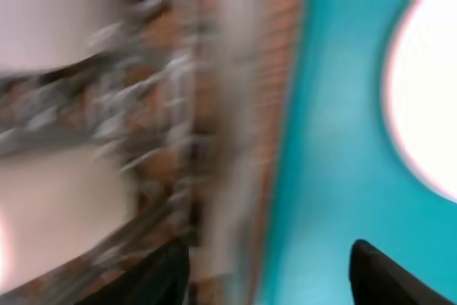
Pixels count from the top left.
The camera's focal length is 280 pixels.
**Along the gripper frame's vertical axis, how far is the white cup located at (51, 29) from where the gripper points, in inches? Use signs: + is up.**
2.7

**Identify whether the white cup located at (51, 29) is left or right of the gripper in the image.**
left

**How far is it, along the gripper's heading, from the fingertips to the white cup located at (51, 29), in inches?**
2.6

